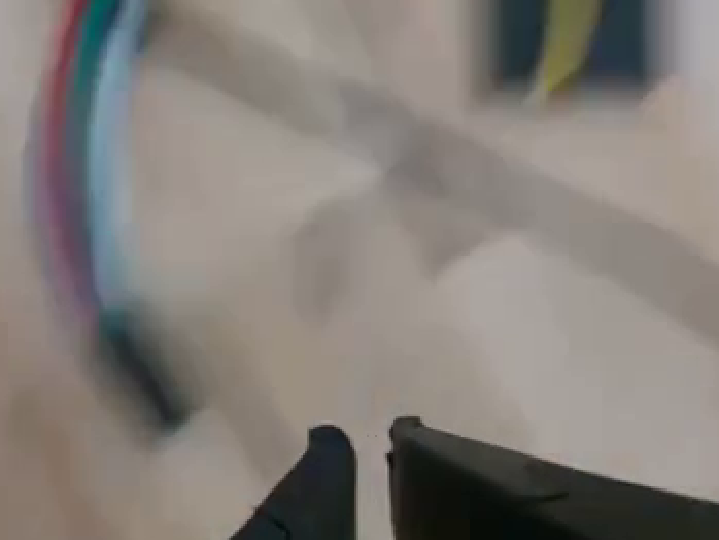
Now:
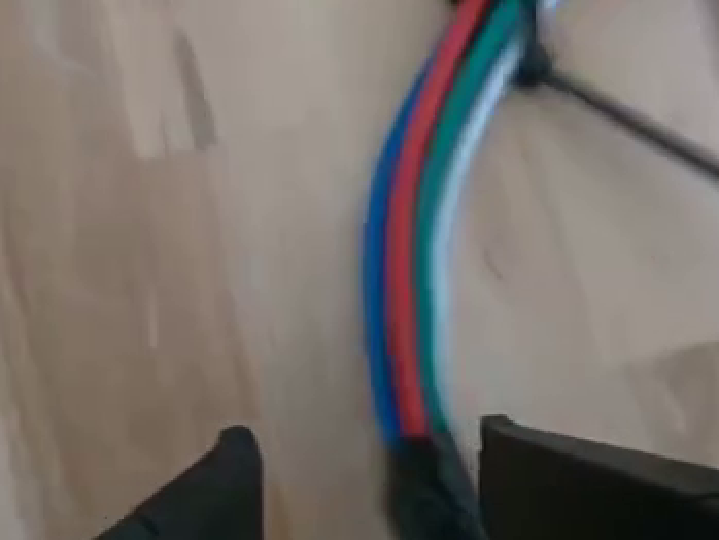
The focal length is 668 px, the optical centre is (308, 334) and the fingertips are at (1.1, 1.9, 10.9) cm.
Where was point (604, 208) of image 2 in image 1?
[225, 114]
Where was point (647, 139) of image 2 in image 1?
[249, 49]
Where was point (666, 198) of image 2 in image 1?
[269, 98]
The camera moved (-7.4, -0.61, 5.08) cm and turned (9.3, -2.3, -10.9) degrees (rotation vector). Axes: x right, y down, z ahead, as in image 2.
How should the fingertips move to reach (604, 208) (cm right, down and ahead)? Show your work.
Same point in image 1: (225, 114)
Lens distortion: small
Corrected for the turn = (225, 114) rotated by (-9.3, 2.3, 10.9) degrees = (286, 220)
Disparity in x = 286 − 604 = -318 px
Pixels from centre = 286 − 308 = -22 px
Depth = (focal length × move right − pixels from centre × move ahead) / disparity = (668 × (-7.4) − (-22) × 5.08) / (-318) = (-4943.2 − (-111.76)) / (-318) = -4831.44 / (-318) = 15.2 cm
Right of the camera = (x − centre x) × depth / focal length = (604 − 308) × 15.2 / 668 = 6.7 cm
Down from the camera = (y − centre y) × depth / focal length = (208 − 334) × 15.2 / 668 = -2.9 cm
Offset = (right, down, depth) − fingertips = (6.7, -2.9, 15.2) − (1.1, 1.9, 10.9) = (5.6, -4.8, 4.3) cm
Between the fingers? no
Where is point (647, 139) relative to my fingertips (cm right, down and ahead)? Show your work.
Same point in image 1: (249, 49)
Lens distortion: small
Corrected for the turn = (249, 49) rotated by (-9.3, 2.3, 10.9) degrees = (320, 166)
Disparity in x = 320 − 647 = -327 px
Pixels from centre = 320 − 308 = 12 px
Depth = (focal length × move right − pixels from centre × move ahead) / disparity = (668 × (-7.4) − 12 × 5.08) / (-327) = (-4943.2 − 60.96) / (-327) = -5004.16 / (-327) = 15.3 cm
Right of the camera = (x − centre x) × depth / focal length = (647 − 308) × 15.3 / 668 = 7.8 cm
Down from the camera = (y − centre y) × depth / focal length = (139 − 334) × 15.3 / 668 = -4.5 cm
Offset = (right, down, depth) − fingertips = (7.8, -4.5, 15.3) − (1.1, 1.9, 10.9) = (6.7, -6.4, 4.4) cm
Between the fingers? no
